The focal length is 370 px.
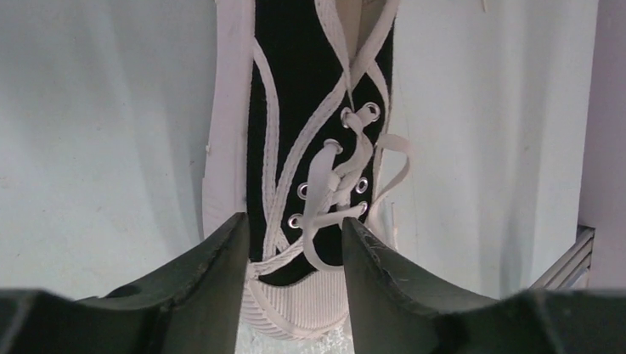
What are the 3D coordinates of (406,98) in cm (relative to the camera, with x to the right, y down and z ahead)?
(7.2, -6.1, 28.7)

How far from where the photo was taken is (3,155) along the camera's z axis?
0.136m

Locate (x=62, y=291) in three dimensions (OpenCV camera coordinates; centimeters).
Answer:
(-11.1, 5.1, 15.5)

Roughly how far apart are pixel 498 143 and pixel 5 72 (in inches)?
16.13

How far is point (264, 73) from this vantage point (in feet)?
0.494

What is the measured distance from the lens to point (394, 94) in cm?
27.8

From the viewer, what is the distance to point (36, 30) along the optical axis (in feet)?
0.450

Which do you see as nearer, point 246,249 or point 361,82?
point 246,249

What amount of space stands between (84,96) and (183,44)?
5.1cm

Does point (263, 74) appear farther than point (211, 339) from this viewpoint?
Yes

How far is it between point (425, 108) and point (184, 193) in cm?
21.0

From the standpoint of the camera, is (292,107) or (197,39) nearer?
(292,107)

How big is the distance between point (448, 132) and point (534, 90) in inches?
7.18

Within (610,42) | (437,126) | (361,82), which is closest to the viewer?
(361,82)

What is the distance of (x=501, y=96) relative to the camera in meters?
0.386

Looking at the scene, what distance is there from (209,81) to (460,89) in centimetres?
24.1

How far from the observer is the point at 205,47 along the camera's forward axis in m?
0.181

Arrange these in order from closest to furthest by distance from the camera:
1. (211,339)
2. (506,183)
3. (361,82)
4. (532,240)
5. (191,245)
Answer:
(211,339), (361,82), (191,245), (506,183), (532,240)

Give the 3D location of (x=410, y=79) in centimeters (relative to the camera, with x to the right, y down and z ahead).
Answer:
(7.5, -7.6, 28.7)

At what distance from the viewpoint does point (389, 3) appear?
0.158 m

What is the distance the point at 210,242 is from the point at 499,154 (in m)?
0.376

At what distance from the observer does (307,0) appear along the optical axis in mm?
137

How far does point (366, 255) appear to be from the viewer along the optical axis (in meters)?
0.101
